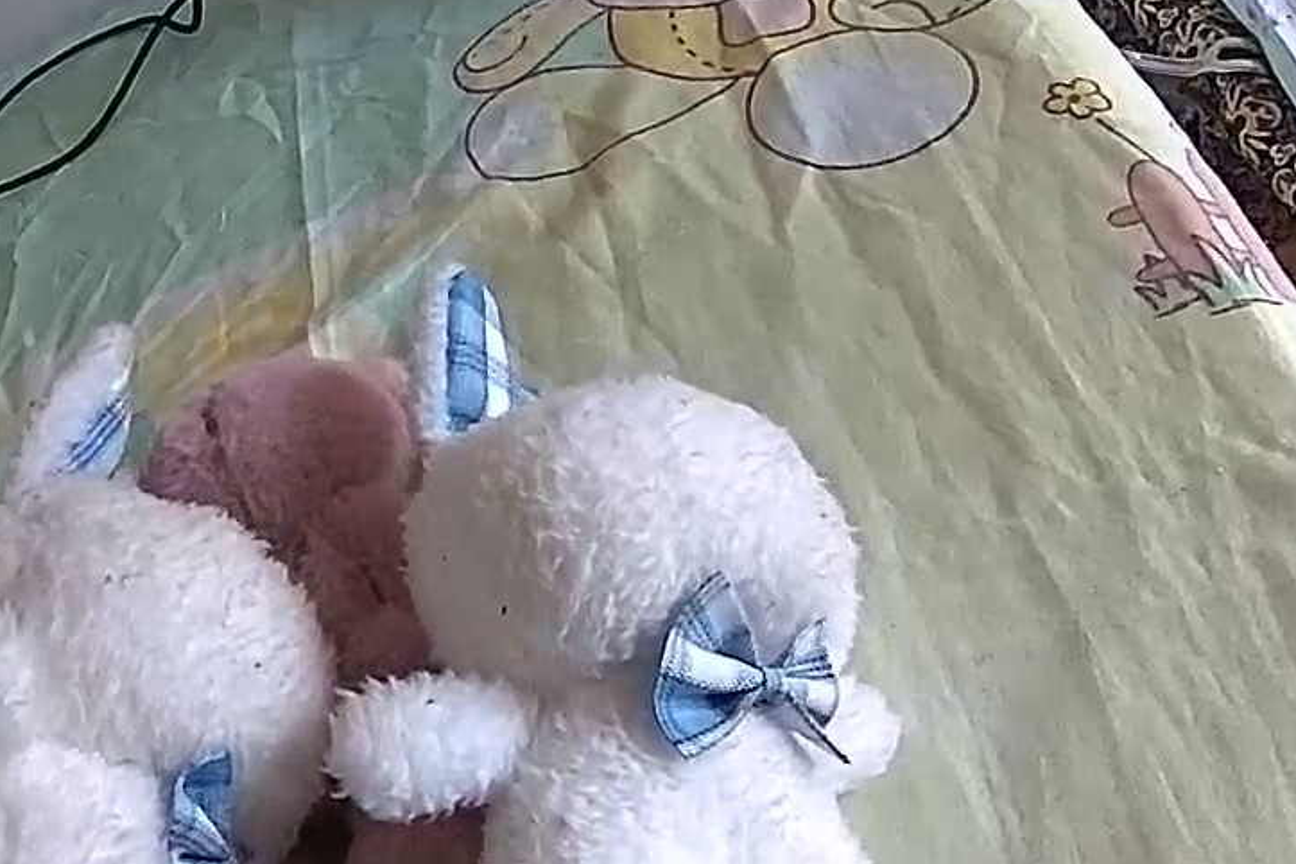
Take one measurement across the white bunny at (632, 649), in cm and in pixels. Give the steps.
Physical size ≈ 8.9 cm
Edge pixels: (382, 816), (841, 511)
Apparent size = √((841 − 382)² + (816 − 511)²) = 551 px
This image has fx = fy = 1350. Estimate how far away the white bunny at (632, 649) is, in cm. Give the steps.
Distance from the camera = focal length × physical size / apparent size = 1350 × 8.9 / 551 = 21.8 cm
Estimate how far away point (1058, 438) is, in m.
0.27
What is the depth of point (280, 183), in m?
0.42
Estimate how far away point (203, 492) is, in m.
0.28
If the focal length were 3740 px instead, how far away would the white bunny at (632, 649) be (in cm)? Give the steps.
Distance from the camera = focal length × physical size / apparent size = 3740 × 8.9 / 551 = 60.4 cm
